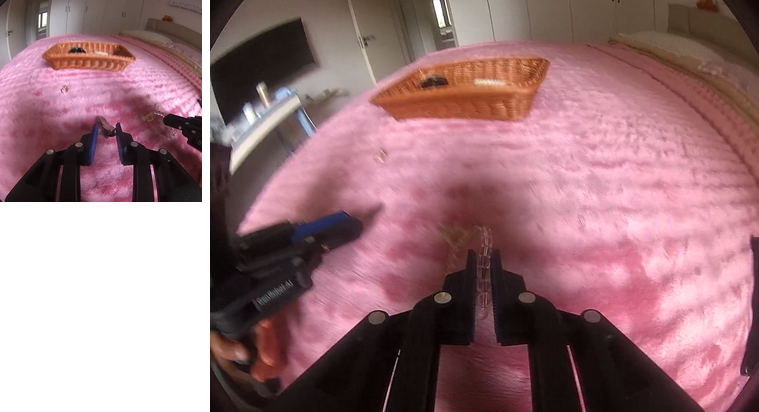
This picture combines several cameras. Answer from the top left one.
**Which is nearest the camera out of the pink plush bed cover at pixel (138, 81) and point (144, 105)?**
Pretty sure it's point (144, 105).

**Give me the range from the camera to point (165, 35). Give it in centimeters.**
Close to 103 cm.

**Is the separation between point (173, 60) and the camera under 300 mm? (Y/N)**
N

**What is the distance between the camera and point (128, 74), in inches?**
About 12 in from the camera.

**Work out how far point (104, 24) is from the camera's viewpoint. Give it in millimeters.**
It's roughly 1626 mm from the lens.

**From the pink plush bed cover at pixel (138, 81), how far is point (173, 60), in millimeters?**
Straight line: 673 mm.

